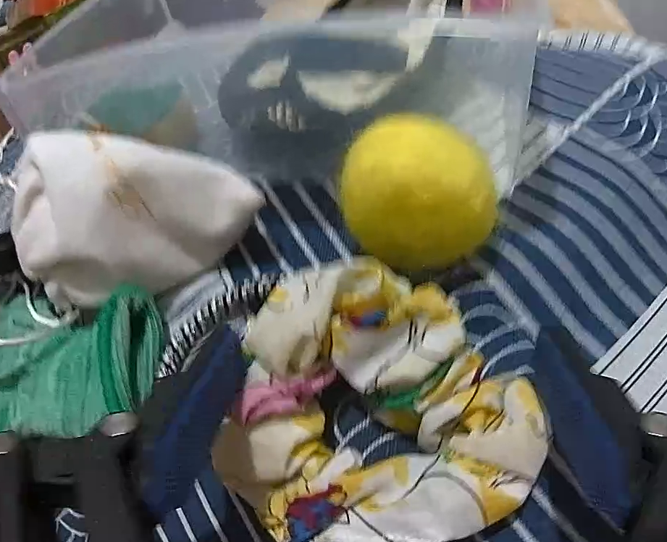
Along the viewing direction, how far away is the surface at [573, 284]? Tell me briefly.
About 131 mm.
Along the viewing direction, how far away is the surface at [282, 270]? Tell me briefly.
About 163 mm.
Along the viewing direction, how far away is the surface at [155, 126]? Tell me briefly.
About 171 mm.
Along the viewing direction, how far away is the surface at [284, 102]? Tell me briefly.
About 145 mm.
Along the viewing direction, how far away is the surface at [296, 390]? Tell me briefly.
About 114 mm.
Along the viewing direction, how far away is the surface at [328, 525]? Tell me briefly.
About 101 mm.
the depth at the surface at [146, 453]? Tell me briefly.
Somewhere near 72 mm.
